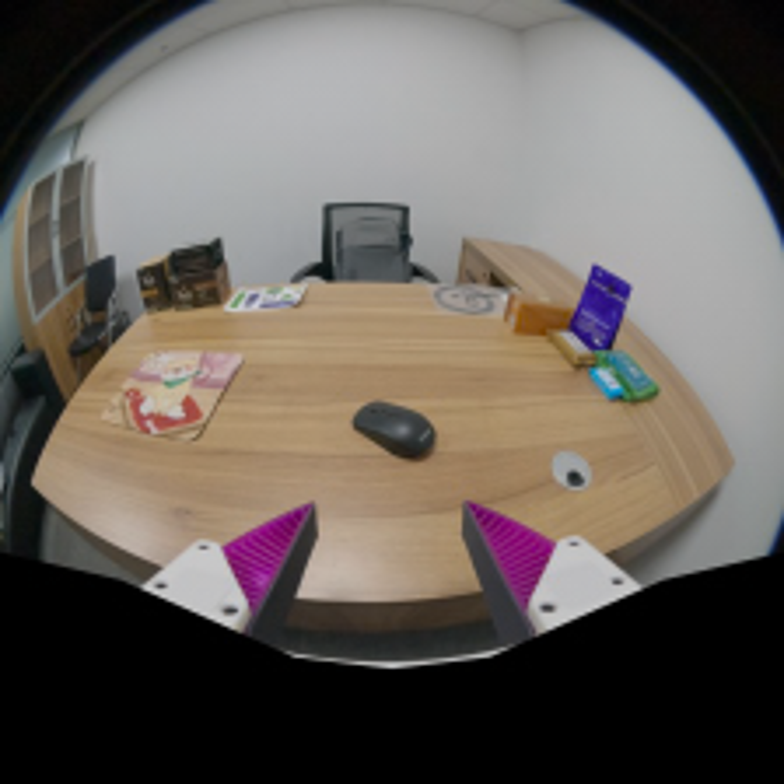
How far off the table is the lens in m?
The lens's height over the table is 0.304 m.
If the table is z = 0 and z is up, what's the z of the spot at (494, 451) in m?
Relative to the table, the height of the spot at (494, 451) is 0.000 m.
